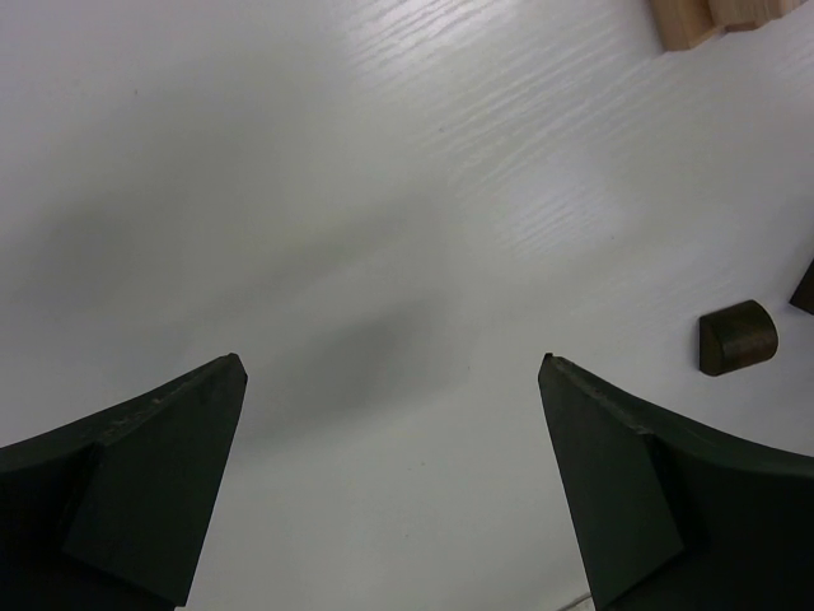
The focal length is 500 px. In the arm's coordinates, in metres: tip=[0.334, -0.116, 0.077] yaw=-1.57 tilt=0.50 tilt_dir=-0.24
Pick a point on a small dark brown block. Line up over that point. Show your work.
Small dark brown block: at (739, 334)
Where the gripper would land: (373, 288)
Offset right in the image ~ 0.177 m
Offset up in the image ~ -0.031 m
Image right, in the arm's axes = (cos(yaw), sin(yaw)) = (cos(-1.57), sin(-1.57)) = (0.001, -1.000)
Image up, in the arm's axes = (-sin(yaw), cos(yaw)) = (1.000, 0.001)
Move = offset right * image right + offset up * image up = 0.177 * (0.001, -1.000) + (-0.031) * (1.000, 0.001) = (-0.031, -0.177) m
Goal = tip + move = (0.334, -0.116) + (-0.031, -0.177) = (0.303, -0.293) m
Distance to move = sqrt((-0.031)**2 + (-0.177)**2) = 0.180 m
Lined up already (within 0.02 m)? 0.180 >= 0.02, so no
